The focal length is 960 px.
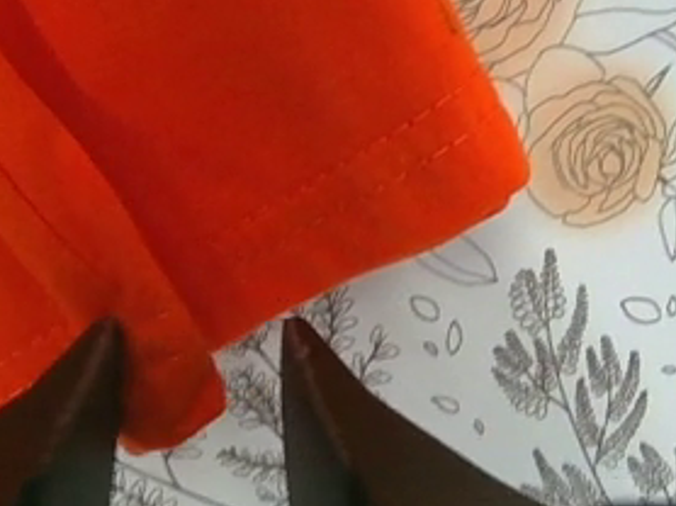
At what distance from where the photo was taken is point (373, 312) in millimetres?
176

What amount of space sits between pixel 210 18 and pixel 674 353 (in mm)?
113

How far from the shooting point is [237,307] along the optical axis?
158 mm

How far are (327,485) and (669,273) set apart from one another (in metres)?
0.113

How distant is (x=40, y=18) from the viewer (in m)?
0.138

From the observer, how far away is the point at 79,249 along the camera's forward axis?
0.147m

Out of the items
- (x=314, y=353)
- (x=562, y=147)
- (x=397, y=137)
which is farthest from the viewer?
(x=562, y=147)

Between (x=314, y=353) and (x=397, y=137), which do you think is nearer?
(x=314, y=353)

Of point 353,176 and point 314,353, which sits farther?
point 353,176

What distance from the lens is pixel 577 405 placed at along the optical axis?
0.638ft

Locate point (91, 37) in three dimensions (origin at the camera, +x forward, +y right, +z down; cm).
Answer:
(14.0, -3.7, -3.3)

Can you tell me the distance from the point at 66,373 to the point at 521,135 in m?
0.091

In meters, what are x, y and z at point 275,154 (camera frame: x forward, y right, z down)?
(0.150, -0.010, -0.016)

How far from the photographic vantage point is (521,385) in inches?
7.47

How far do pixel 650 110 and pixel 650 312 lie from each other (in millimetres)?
40

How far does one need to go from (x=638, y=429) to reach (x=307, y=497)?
0.352 ft

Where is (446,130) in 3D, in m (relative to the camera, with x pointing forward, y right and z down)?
(0.148, 0.016, -0.019)

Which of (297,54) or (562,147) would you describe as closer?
(297,54)

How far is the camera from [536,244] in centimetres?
17.8

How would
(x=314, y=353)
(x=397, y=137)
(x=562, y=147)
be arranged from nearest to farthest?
(x=314, y=353)
(x=397, y=137)
(x=562, y=147)

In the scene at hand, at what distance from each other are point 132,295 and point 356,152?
0.137 feet

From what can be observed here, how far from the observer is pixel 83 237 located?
146 millimetres

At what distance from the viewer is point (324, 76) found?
0.146 metres
